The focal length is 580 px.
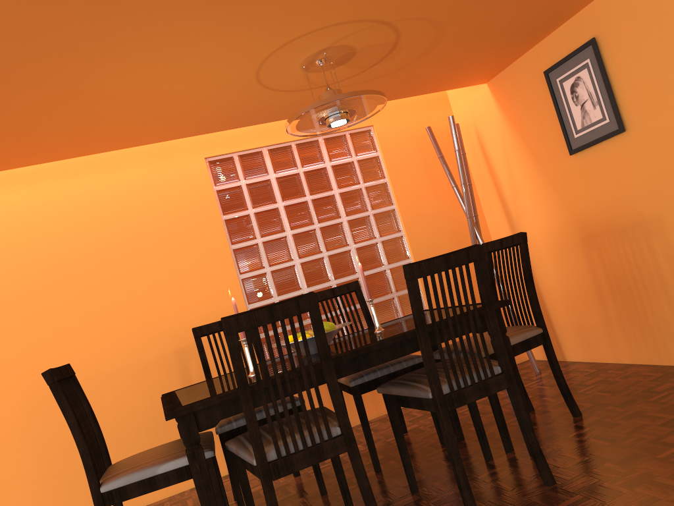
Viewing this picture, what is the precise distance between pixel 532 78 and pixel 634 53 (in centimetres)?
65

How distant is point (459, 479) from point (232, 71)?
168 centimetres

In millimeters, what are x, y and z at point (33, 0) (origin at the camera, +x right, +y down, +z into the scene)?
(-780, -647, 1500)

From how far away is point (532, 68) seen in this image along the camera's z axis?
311cm

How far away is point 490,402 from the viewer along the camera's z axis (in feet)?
7.45

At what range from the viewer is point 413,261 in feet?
12.0

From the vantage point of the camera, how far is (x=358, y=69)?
2.65 m

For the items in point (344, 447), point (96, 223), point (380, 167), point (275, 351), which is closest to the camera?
point (344, 447)

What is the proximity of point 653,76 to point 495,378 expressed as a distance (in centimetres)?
153

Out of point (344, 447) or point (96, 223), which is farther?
point (96, 223)

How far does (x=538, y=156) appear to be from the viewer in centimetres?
323

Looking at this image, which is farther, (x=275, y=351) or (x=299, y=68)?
(x=275, y=351)

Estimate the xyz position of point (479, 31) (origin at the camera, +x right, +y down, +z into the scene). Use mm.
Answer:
(638, -992, 2615)

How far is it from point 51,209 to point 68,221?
4.1 inches

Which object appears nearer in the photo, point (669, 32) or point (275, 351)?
point (669, 32)

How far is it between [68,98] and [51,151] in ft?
1.82

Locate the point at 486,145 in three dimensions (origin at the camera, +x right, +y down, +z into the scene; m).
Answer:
(0.93, -0.67, 3.64)

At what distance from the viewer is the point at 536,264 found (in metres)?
3.48

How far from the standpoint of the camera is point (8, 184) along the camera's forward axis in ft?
9.85

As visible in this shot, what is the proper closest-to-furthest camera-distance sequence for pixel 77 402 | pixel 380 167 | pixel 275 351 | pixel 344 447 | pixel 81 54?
pixel 344 447, pixel 81 54, pixel 77 402, pixel 275 351, pixel 380 167

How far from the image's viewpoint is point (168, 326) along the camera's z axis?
3.14 metres

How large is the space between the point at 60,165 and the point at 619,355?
3.11m

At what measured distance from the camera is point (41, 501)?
284 cm
